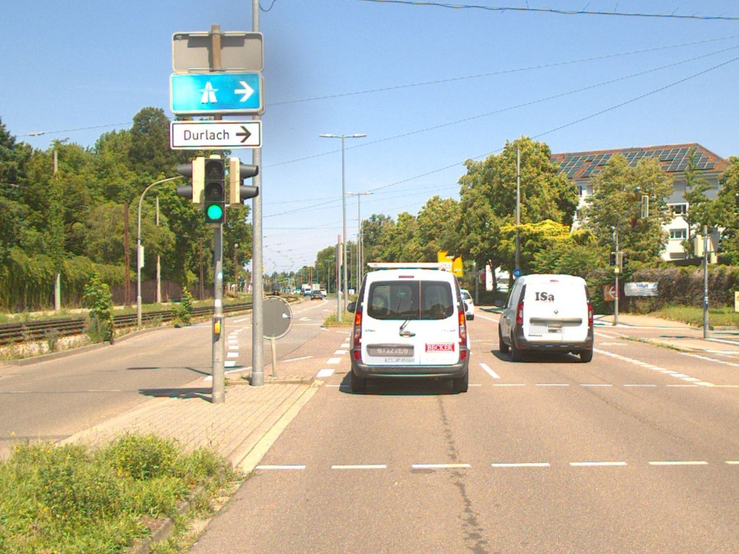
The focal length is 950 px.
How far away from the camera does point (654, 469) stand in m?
7.75

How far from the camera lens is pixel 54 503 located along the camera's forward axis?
18.4 feet

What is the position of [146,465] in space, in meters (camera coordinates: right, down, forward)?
(-1.55, 1.26, 6.73)

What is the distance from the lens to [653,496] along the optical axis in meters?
6.74

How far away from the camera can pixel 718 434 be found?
9.71m

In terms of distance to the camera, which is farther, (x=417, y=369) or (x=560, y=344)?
(x=560, y=344)

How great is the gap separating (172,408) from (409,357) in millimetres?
3270

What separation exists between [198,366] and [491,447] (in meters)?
11.4

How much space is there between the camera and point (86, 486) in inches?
221

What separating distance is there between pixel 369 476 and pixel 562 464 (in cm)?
172

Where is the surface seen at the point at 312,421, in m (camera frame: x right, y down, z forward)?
(-0.64, 1.58, 10.88)

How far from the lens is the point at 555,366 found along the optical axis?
58.9 ft

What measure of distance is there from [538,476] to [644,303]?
4334 centimetres

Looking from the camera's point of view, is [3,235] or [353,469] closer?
[353,469]

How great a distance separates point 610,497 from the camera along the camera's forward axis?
6.83 m

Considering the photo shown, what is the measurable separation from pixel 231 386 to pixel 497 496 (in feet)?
27.5

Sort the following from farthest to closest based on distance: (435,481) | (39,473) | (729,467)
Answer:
(729,467) > (435,481) > (39,473)

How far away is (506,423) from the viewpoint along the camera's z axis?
10.7 meters

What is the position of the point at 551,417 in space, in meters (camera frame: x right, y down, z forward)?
(2.16, 1.59, 11.09)

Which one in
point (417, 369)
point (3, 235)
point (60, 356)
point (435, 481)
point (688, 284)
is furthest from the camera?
point (3, 235)

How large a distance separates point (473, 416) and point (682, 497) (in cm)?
458

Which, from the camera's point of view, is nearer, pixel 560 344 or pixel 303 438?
pixel 303 438

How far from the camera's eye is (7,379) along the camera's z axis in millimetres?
17381
